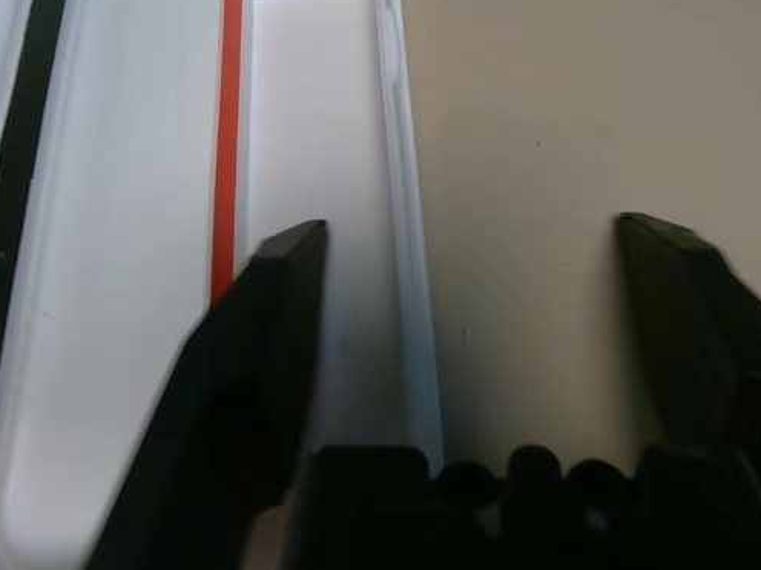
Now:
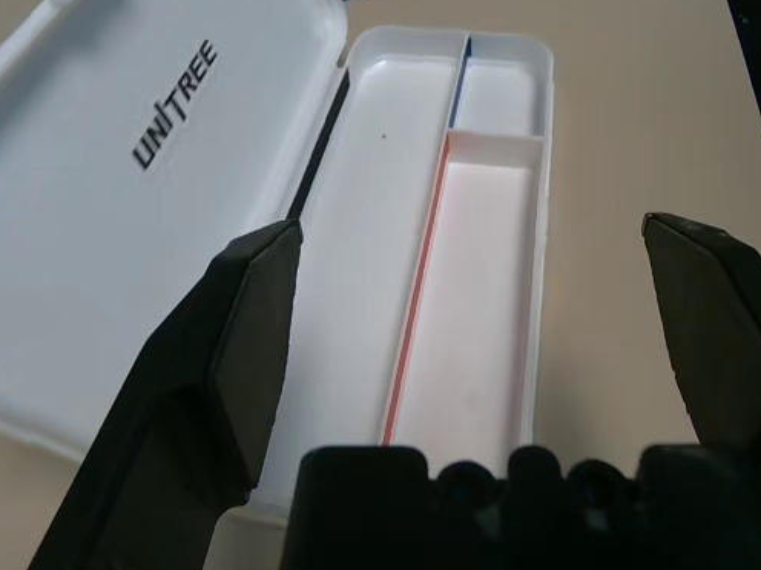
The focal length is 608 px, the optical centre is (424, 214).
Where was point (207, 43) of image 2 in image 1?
out of view
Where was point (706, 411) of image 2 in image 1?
on the gripper
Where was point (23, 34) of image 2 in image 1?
out of view
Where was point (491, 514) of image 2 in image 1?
on the gripper
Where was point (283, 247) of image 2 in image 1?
on the gripper
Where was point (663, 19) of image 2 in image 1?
out of view
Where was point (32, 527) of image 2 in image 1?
out of view
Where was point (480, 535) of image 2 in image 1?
on the gripper
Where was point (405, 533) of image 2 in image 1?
on the gripper
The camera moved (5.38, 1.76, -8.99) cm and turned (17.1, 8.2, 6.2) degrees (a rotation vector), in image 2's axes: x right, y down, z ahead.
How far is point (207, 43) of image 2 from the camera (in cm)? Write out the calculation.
Match in image 1: out of view, so can't triangulate
Estimated depth ≈ 20.0 cm
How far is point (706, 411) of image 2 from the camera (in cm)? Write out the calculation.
Match in image 1: it moves with the camera, so can't triangulate
Estimated depth ≈ 9.4 cm
